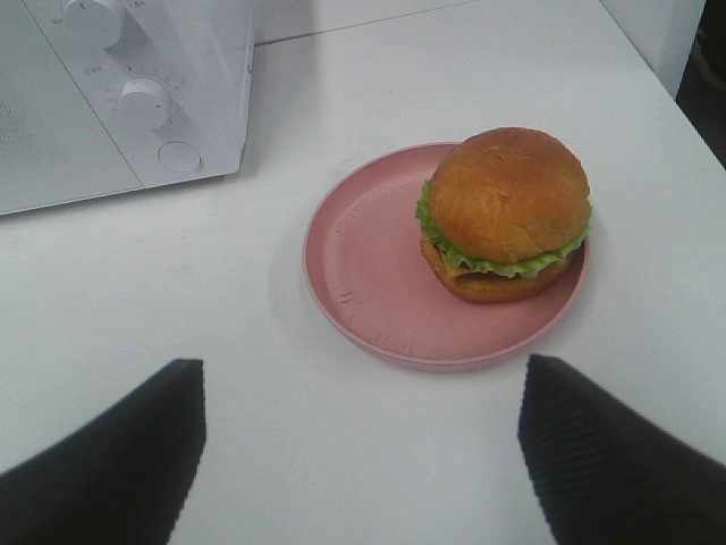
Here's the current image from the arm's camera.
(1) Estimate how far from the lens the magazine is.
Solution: Not found
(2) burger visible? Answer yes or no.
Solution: Yes
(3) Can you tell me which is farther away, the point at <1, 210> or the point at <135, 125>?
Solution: The point at <1, 210>
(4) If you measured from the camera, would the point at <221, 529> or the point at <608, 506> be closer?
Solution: The point at <608, 506>
